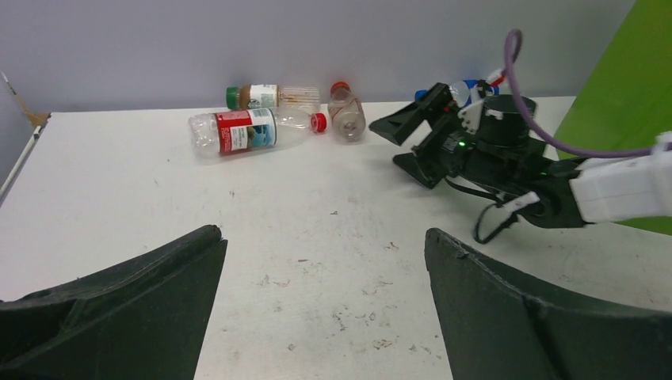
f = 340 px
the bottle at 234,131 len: 8.9 inches
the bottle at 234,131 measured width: 2.4 inches
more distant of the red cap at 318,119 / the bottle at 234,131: the red cap
